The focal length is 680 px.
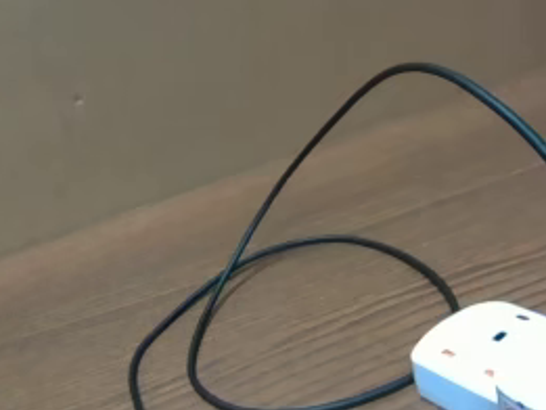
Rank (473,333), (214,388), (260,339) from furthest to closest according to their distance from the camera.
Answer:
(260,339) → (214,388) → (473,333)

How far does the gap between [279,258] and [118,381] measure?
150 mm

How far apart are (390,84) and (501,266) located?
0.907ft

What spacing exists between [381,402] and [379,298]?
3.47 inches

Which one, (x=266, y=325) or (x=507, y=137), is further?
(x=507, y=137)

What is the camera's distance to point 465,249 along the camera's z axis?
0.457 meters

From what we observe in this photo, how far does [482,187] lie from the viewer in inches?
20.56

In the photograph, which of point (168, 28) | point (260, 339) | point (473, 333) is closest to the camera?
point (473, 333)

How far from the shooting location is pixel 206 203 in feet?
1.988

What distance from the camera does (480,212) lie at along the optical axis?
49.0cm

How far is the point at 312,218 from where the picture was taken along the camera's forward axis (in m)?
0.539

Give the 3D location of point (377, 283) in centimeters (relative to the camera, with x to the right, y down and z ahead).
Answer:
(6.3, 4.9, 44.4)

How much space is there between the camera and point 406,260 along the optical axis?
457mm

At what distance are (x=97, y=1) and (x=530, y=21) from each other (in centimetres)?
40.3

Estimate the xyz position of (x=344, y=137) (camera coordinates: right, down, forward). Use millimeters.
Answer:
(63, -64, 661)

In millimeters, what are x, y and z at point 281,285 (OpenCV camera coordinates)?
(4, 54, 465)

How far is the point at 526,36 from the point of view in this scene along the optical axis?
69.0 centimetres

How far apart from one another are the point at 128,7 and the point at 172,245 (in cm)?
20.8

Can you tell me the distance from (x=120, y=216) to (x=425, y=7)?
1.106 feet

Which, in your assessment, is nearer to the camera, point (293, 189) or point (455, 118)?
point (293, 189)

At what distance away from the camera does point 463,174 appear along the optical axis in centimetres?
54.4

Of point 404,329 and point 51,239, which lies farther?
point 51,239

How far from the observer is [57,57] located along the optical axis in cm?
56.7
